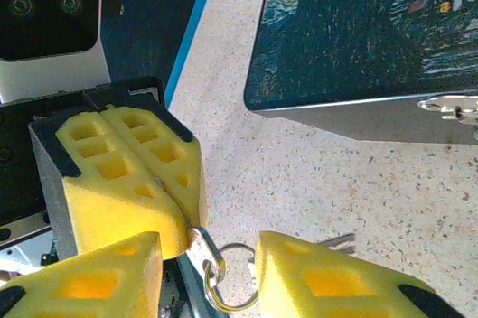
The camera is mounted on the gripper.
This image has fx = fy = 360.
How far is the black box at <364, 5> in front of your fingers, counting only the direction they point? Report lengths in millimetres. 77
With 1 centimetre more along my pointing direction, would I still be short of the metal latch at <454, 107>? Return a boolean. true
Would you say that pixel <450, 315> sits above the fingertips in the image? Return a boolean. false
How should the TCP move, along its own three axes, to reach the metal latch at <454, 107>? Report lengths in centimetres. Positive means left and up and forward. [-7.5, 2.8, 2.9]
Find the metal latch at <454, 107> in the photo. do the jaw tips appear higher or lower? lower
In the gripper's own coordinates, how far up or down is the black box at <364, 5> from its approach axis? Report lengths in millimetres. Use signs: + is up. 50
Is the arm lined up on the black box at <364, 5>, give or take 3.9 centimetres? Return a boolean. false
